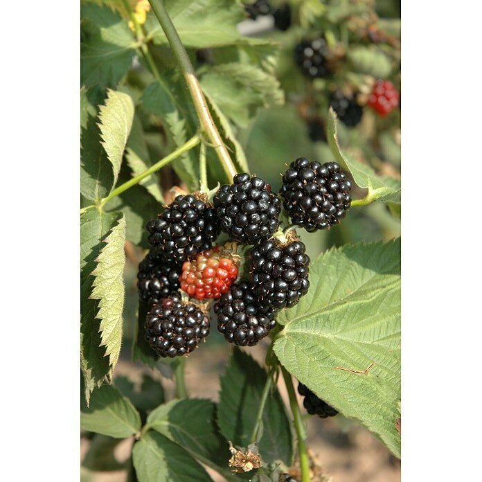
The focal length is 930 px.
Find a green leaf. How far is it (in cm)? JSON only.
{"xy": [350, 336], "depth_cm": 30.9}
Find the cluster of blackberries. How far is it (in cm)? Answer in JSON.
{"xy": [220, 266], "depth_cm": 29.4}
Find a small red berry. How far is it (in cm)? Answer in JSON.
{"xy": [208, 274], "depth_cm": 29.1}
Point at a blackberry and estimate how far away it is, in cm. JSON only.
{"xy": [315, 194], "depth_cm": 28.5}
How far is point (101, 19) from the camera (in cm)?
34.9
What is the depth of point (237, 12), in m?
0.364
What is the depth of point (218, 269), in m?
0.293
